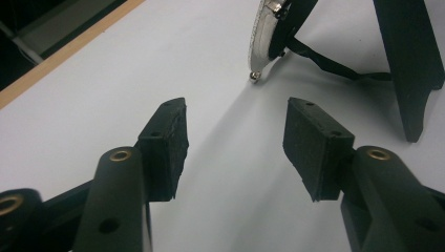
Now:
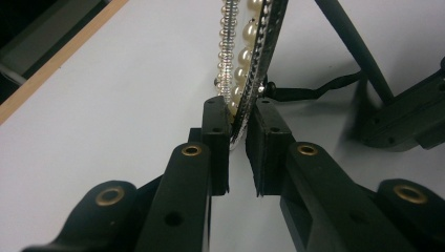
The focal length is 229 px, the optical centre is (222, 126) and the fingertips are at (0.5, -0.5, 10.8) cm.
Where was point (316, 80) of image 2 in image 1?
[360, 64]
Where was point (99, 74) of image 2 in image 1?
[142, 38]
